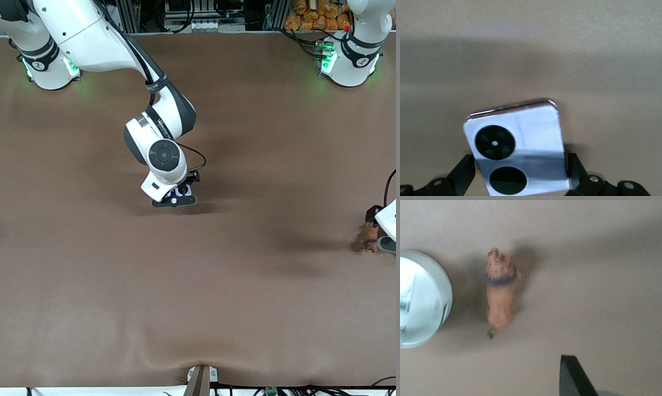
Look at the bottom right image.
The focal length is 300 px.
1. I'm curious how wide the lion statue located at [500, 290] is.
1.2 inches
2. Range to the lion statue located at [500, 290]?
12.1 inches
